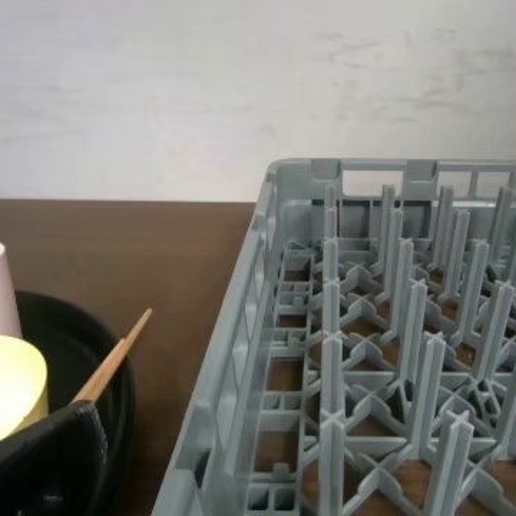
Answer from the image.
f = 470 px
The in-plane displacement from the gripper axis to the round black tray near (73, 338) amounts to 20.1 cm left and 14.3 cm down.
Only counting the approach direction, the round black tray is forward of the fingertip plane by 23.7 cm.
